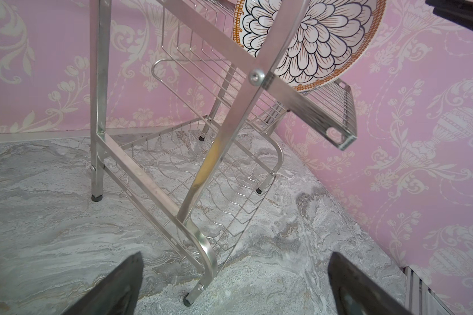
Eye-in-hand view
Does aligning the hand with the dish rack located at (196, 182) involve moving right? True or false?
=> False
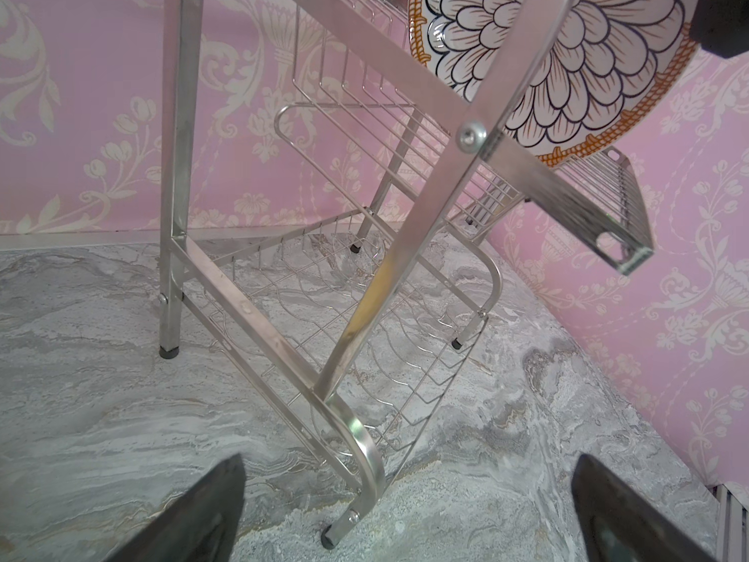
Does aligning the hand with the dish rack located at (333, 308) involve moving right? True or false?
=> False
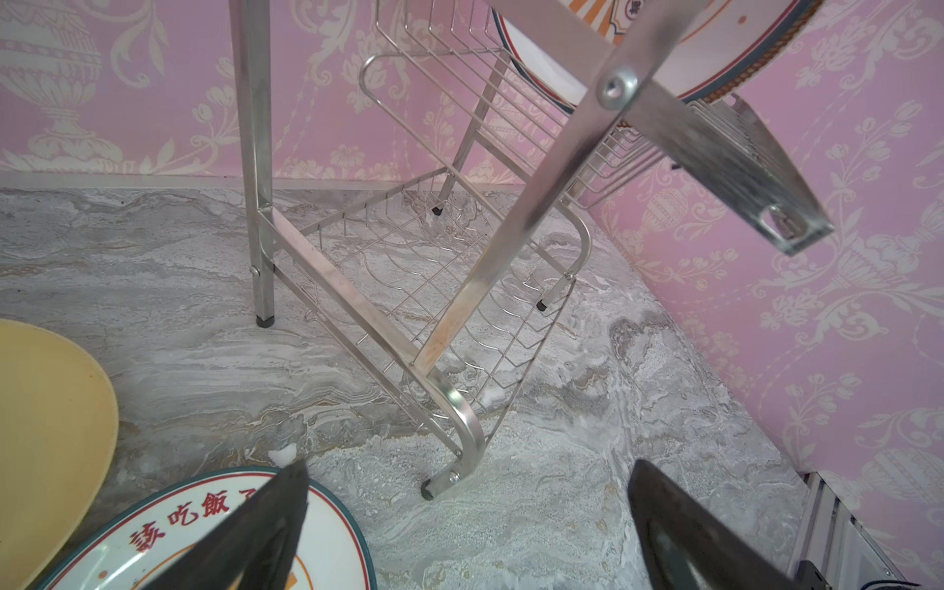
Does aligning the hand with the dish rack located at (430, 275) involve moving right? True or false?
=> False
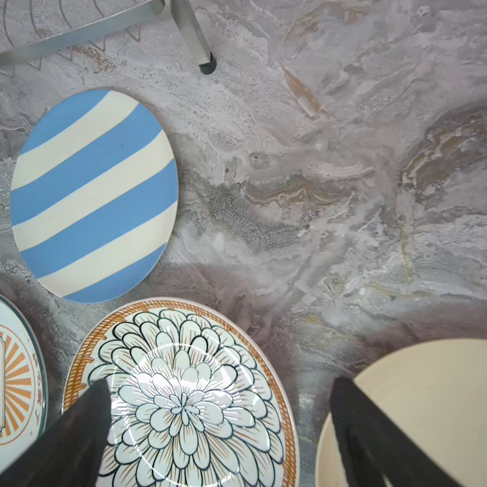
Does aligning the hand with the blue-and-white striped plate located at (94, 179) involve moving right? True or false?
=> False
